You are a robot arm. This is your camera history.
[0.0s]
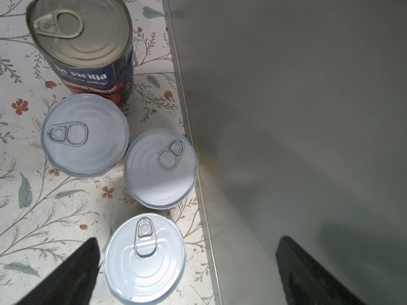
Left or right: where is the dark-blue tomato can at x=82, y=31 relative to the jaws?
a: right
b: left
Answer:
b
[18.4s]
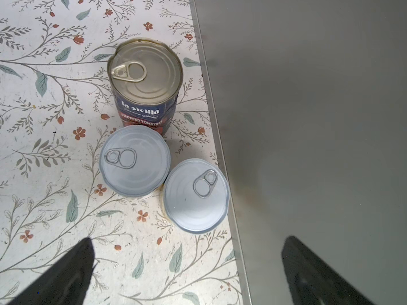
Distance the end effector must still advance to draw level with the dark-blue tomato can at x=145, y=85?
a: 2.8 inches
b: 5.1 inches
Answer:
b
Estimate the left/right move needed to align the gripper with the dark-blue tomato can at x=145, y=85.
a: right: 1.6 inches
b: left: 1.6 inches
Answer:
b
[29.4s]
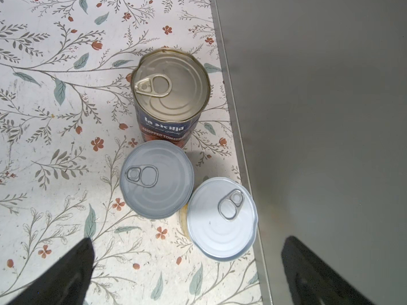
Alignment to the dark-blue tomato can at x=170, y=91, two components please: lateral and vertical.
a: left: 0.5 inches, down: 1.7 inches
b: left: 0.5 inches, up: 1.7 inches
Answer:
b
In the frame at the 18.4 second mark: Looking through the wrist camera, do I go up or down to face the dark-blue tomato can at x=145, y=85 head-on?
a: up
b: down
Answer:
a
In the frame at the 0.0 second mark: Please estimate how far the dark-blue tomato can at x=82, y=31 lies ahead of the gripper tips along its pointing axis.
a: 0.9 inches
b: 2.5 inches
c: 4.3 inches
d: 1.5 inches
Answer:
c
